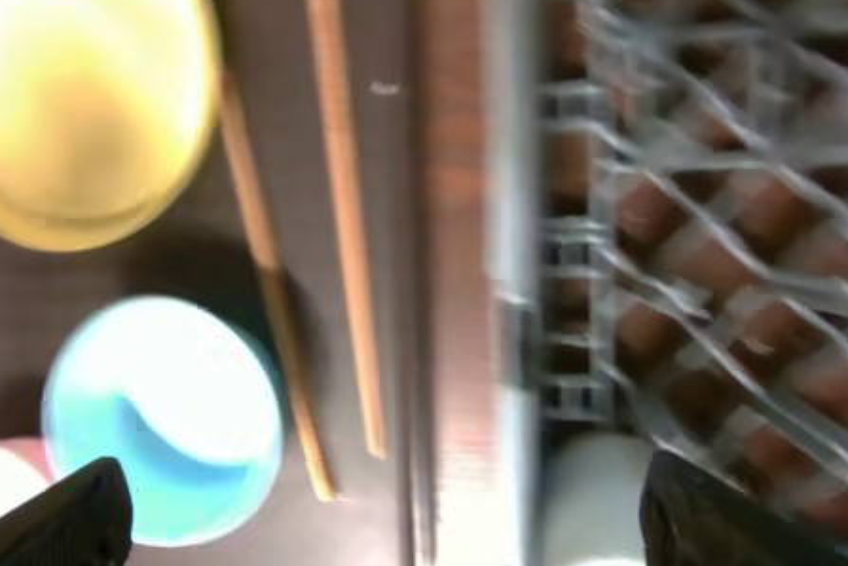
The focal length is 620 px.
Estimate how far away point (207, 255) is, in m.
0.338
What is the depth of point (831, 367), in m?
0.268
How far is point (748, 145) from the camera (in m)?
0.261
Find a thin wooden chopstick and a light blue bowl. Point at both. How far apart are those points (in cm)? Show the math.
Thin wooden chopstick: pixel (247, 181), depth ≈ 32.9 cm
Light blue bowl: pixel (196, 496), depth ≈ 33.8 cm
Offset in the image plane ≈ 17.4 cm
Depth offset = 33.8 - 32.9 = 0.9 cm
Straight-line distance = sqrt(offset in the image plane^2 + depth offset^2) = sqrt(17.4^2 + 0.9^2) = 17.4 cm
